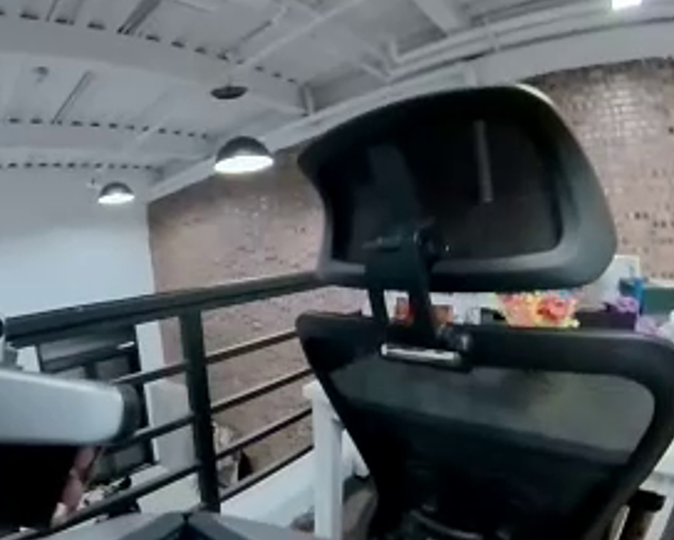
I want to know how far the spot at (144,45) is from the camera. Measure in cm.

253

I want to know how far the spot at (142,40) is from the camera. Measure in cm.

251

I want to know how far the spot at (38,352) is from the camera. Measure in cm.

430

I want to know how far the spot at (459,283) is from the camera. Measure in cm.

36

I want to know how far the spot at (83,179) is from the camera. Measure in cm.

502

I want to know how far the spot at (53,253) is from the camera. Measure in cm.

454

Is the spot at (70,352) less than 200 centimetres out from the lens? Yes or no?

No.

